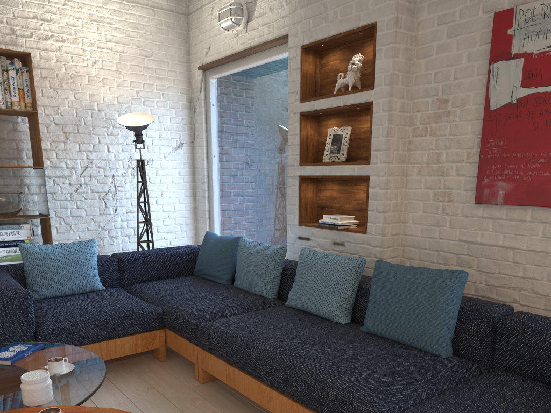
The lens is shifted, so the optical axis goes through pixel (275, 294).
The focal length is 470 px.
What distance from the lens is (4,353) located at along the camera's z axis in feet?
7.39

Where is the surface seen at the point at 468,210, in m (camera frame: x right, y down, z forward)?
(1.10, -0.47, 2.67)

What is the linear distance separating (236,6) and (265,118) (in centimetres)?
89

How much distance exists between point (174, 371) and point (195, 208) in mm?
2533

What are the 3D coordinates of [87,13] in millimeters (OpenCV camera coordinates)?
(-1667, -2490, 4158)

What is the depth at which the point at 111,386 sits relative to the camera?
2.90 meters

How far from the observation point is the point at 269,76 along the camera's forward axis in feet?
13.2

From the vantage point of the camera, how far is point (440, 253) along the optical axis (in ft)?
9.35

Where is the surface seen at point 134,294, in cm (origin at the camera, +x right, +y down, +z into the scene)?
(-109, 0, 362)

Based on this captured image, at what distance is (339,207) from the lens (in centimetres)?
346

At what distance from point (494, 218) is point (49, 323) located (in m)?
2.63

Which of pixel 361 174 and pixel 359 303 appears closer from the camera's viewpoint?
pixel 359 303

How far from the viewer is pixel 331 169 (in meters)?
3.22

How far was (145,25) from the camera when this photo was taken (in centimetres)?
448

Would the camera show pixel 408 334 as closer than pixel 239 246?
Yes

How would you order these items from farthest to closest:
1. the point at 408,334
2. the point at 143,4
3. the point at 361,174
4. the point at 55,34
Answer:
the point at 143,4, the point at 55,34, the point at 361,174, the point at 408,334

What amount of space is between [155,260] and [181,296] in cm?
71

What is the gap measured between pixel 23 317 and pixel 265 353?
4.63 feet

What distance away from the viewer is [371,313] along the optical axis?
254 cm

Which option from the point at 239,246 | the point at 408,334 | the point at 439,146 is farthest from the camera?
the point at 239,246

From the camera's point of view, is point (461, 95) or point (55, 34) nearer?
point (461, 95)

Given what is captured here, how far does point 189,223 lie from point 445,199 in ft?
10.2

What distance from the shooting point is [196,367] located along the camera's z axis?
9.70 feet
